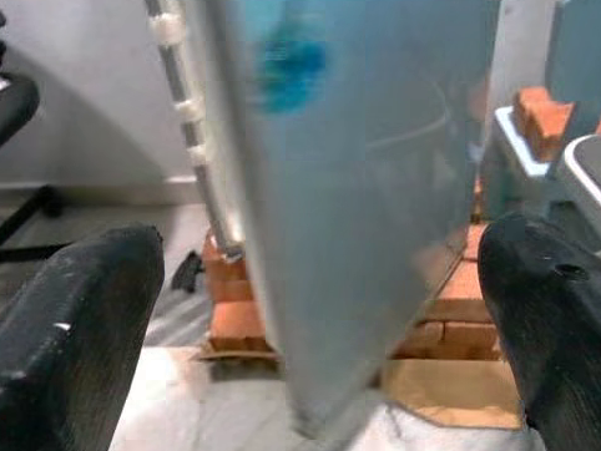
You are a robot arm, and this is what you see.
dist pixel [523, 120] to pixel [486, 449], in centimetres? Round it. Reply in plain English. The distance of pixel [523, 120] from pixel [486, 449] is about 61 cm.
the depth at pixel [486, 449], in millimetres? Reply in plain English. Along the camera's viewing axis, pixel [486, 449] is 832 mm out.
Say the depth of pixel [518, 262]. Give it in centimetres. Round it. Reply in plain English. The distance between the lens and pixel [518, 262] is 9 cm.
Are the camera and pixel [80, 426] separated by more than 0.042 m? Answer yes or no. yes
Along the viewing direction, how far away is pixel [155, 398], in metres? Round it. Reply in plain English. Looking through the camera, pixel [155, 398] is about 0.96 m away.
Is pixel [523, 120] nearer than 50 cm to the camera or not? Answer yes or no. no
